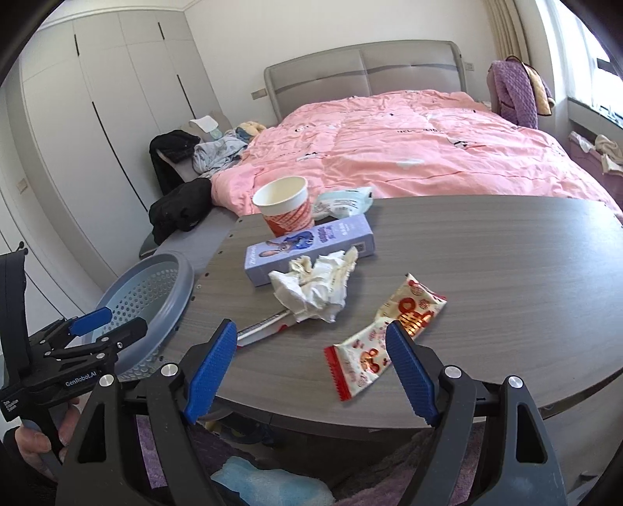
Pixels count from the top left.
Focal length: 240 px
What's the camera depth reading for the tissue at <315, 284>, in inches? 8.6 inches.
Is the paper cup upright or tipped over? The paper cup is standing upright.
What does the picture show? A bedroom seen from above a grey table with a paper cup, a box, a crumpled tissue and packets on it, with gripper jaws in front and a bed behind.
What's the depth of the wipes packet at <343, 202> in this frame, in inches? 12.3 inches.
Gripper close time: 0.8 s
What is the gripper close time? 0.8 s
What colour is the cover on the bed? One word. Pink
